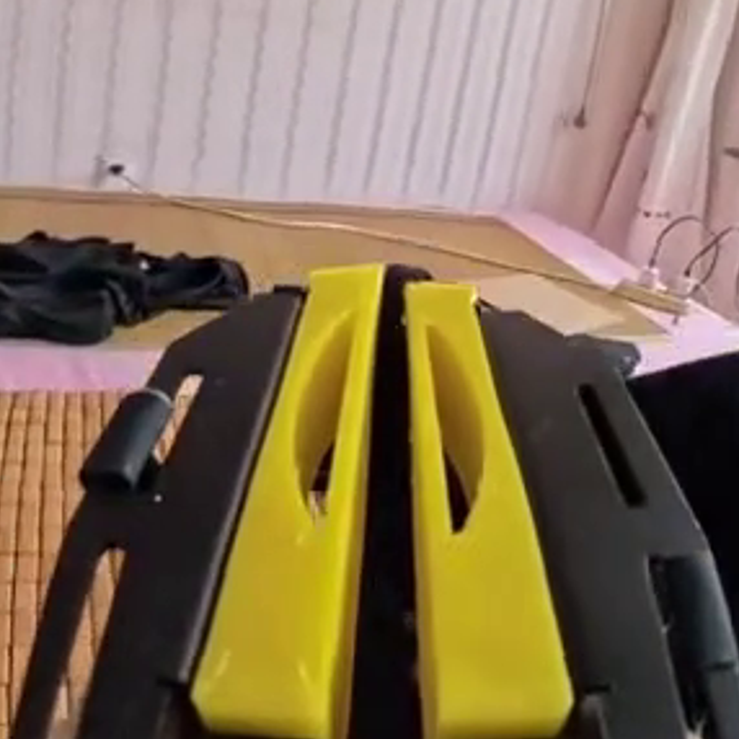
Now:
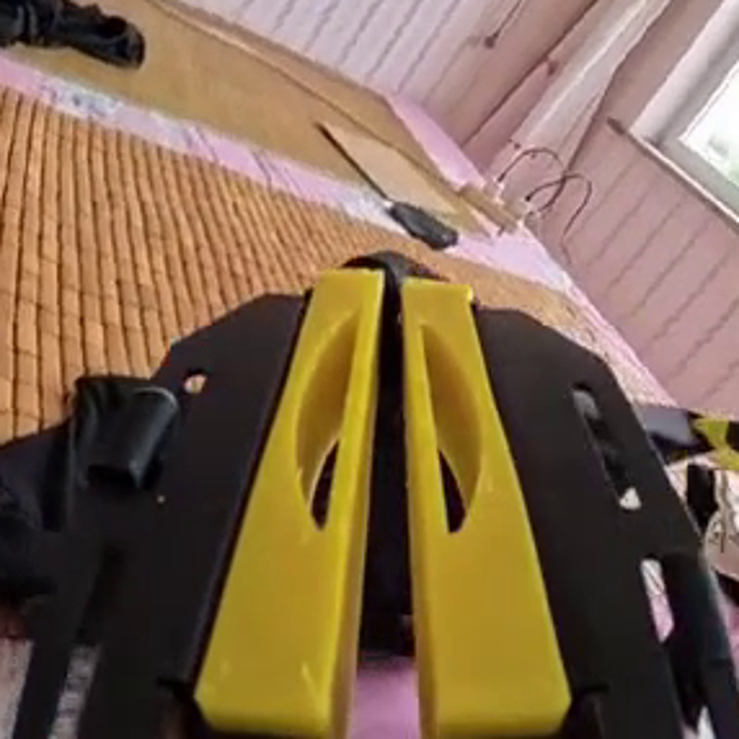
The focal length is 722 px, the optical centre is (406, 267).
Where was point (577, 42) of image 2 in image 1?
[664, 85]
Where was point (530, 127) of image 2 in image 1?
[653, 190]
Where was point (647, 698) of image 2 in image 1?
on the gripper
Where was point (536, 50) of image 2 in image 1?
[627, 109]
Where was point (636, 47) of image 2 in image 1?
[724, 67]
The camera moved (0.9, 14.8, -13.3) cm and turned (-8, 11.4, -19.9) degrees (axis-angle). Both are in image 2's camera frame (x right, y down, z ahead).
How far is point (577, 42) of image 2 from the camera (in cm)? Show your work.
Same point in image 1: (664, 85)
Lens distortion: too large to triangulate
Depth ≈ 263.6 cm
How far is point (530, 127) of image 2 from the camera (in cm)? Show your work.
Same point in image 1: (653, 190)
Lens distortion: too large to triangulate
Depth ≈ 265.6 cm
